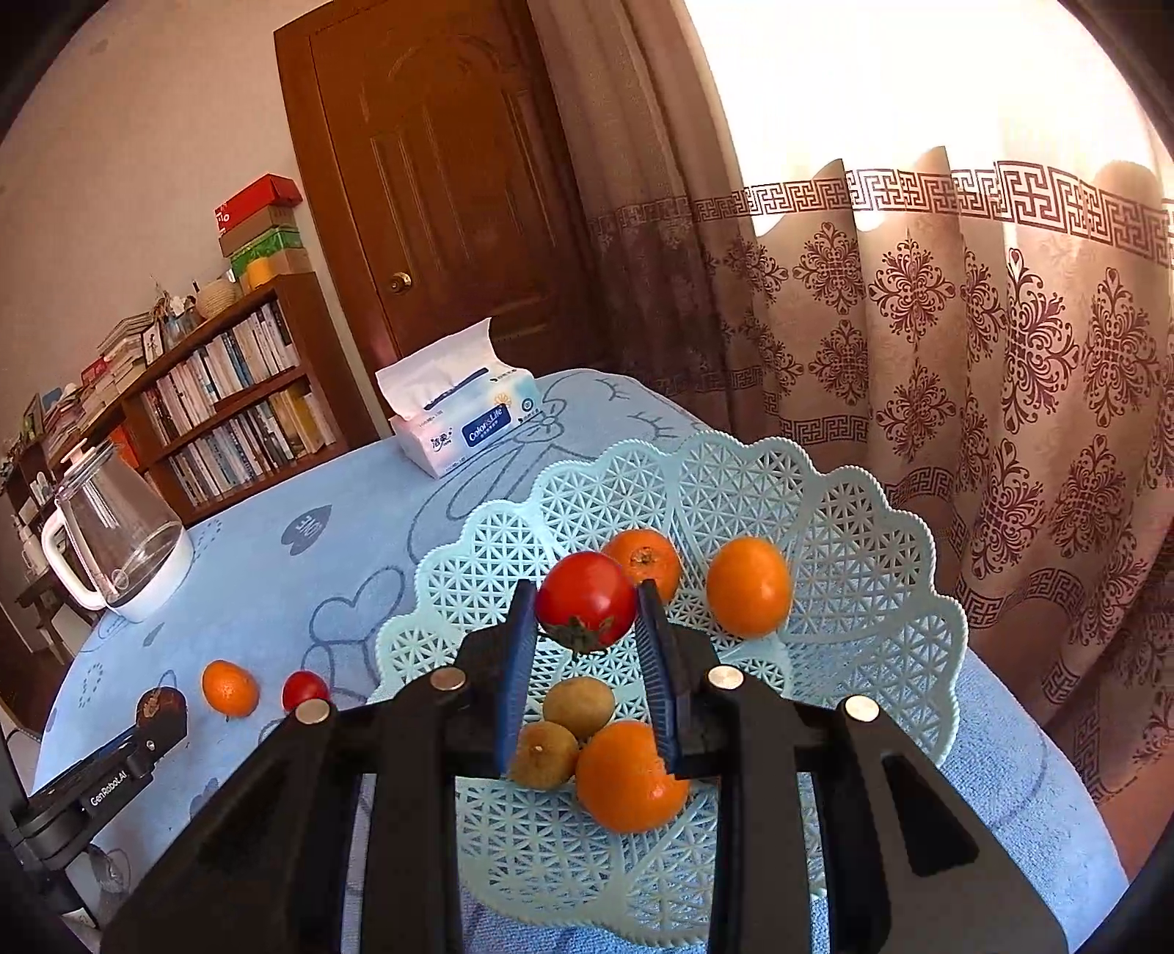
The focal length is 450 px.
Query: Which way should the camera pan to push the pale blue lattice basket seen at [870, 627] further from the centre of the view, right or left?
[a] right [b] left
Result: [b] left
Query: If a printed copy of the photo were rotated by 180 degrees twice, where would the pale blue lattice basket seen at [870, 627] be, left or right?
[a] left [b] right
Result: [b] right
